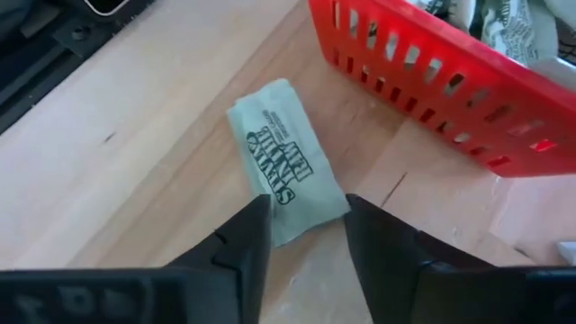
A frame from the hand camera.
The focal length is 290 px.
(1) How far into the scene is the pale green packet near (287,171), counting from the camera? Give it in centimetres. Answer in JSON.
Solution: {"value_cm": 11.3}
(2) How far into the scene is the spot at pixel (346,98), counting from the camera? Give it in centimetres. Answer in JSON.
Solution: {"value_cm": 12.7}
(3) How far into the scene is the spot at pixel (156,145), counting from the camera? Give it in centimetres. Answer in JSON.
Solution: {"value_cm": 12.5}
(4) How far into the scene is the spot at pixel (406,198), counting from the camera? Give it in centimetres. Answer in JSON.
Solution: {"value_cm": 11.1}
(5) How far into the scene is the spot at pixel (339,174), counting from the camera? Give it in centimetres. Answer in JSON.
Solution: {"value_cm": 11.6}
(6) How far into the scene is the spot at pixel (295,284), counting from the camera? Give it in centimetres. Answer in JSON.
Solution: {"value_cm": 10.3}
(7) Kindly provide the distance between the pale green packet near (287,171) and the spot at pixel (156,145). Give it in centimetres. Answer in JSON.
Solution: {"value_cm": 5.9}
